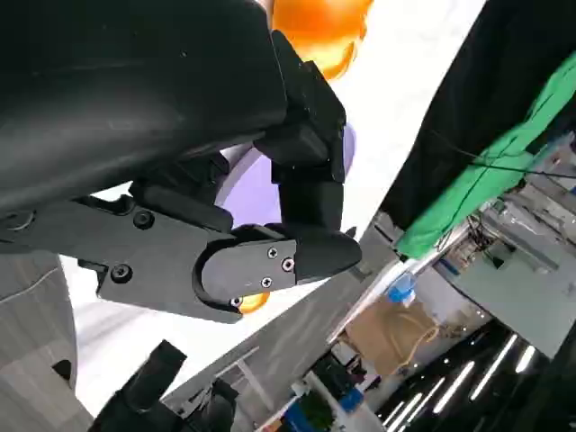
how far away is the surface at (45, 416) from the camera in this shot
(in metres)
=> The camera is separated from the surface at (45, 416) by 1.750 metres.
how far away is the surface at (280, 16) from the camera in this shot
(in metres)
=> The camera is separated from the surface at (280, 16) by 0.218 metres.
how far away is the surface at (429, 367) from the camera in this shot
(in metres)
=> The camera is separated from the surface at (429, 367) by 5.300 metres.
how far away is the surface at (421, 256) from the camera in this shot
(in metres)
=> The camera is separated from the surface at (421, 256) by 0.946 metres.
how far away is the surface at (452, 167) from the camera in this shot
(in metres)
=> The camera is separated from the surface at (452, 167) by 0.772 metres.
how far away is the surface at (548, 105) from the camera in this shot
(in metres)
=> The camera is separated from the surface at (548, 105) by 0.638 metres.
